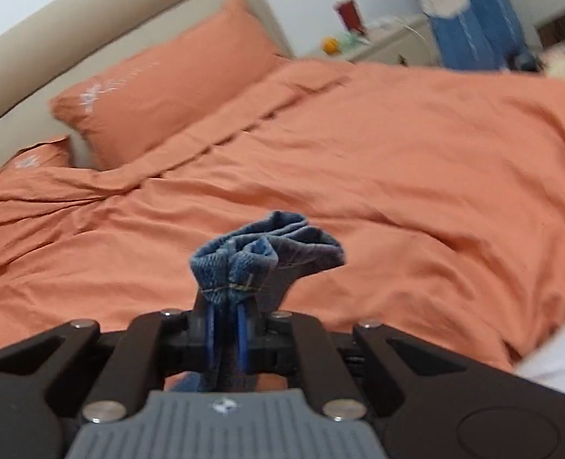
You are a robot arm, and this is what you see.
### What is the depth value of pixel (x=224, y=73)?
105.0 cm.

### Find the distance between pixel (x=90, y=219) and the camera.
80.5 cm.

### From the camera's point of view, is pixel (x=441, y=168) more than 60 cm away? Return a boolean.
False

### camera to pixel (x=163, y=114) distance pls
101.0 cm.

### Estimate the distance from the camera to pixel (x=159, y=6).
116.9 cm.

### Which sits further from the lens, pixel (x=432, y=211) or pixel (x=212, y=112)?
Pixel (x=212, y=112).

